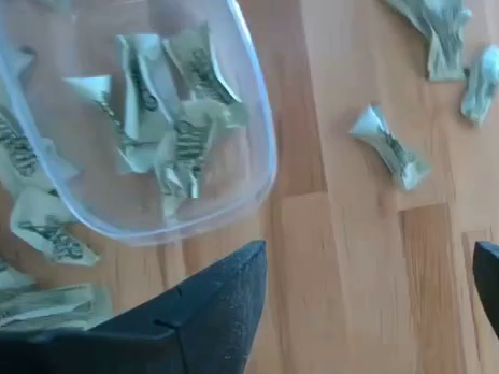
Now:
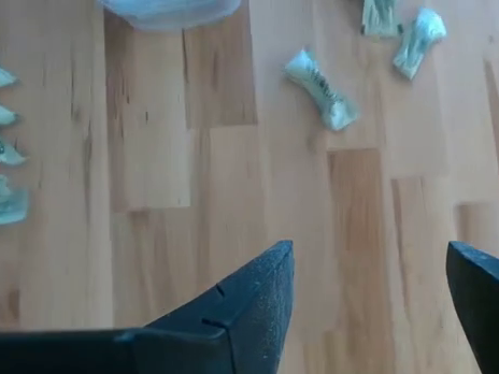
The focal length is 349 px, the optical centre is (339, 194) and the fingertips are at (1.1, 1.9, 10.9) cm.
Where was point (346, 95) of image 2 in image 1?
[415, 151]
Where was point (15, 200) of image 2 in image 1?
[97, 300]
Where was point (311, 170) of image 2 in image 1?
[383, 234]
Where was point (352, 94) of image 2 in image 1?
[420, 148]
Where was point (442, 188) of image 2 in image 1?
out of view
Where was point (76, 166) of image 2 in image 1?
[152, 259]
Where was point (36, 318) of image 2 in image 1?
out of view
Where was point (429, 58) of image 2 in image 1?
[495, 100]
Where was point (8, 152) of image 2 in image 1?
[86, 254]
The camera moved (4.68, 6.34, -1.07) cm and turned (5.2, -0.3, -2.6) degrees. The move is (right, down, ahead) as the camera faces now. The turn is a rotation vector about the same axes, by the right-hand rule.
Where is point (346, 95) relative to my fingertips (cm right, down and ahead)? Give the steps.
Same point in image 1: (415, 151)
Lens distortion: small
Without the rotation = (415, 151) rotated by (-5.2, 0.3, 2.6) degrees = (418, 186)
Disparity in y = 186 - 95 = 91 px
Pixels from centre = 186 - 194 = -8 px
Depth = (focal length × move down - pixels from centre × move ahead) / disparity = (349 × 6.34 - (-8) × (-1.07)) / 91 = (2212.66 - 8.56) / 91 = 2204.1 / 91 = 24.2 cm
Right of the camera = (x - centre x) × depth / focal length = (346 - 339) × 24.2 / 349 = 0.5 cm
Down from the camera = (y - centre y) × depth / focal length = (95 - 194) × 24.2 / 349 = -6.9 cm
From the fingertips = (right, down, depth) - fingertips = (0.5, -6.9, 24.2) - (1.1, 1.9, 10.9) = (-0.6, -8.8, 13.3) cm
Between the fingers? no
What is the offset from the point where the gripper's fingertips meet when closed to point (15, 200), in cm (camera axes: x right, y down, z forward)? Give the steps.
Same point in image 1: (97, 300)
Lens distortion: small
Without the rotation = (97, 300) rotated by (-5.2, 0.3, 2.6) degrees = (87, 324)
Disparity in y = 324 - 200 = 124 px
Pixels from centre = 324 - 194 = 130 px
Depth = (focal length × move down - pixels from centre × move ahead) / disparity = (349 × 6.34 - 130 × (-1.07)) / 124 = (2212.66 - (-139.1)) / 124 = 2351.76 / 124 = 19.0 cm
Right of the camera ≈ -17.9 cm
Down from the camera ≈ 0.3 cm
From the fingertips = (right, down, depth) - fingertips = (-17.9, 0.3, 19.0) - (1.1, 1.9, 10.9) = (-19.0, -1.6, 8.1) cm
Between the fingers? no
